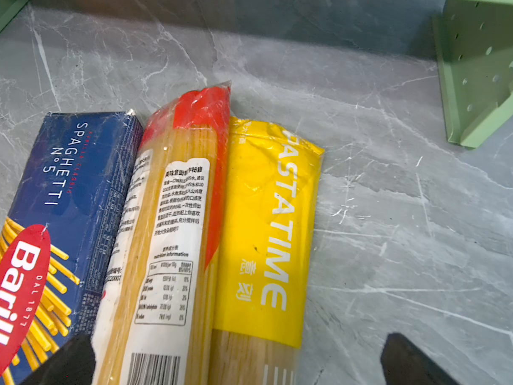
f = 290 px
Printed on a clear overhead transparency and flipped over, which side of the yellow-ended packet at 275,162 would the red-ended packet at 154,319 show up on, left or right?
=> Right
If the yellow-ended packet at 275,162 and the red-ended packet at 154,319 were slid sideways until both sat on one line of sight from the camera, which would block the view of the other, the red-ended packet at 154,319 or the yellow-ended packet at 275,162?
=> The red-ended packet
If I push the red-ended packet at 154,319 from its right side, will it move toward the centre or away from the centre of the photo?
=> Away from the centre
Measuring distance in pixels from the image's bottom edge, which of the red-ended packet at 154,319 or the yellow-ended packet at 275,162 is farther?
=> The yellow-ended packet
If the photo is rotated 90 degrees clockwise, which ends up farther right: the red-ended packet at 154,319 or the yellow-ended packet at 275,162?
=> The yellow-ended packet
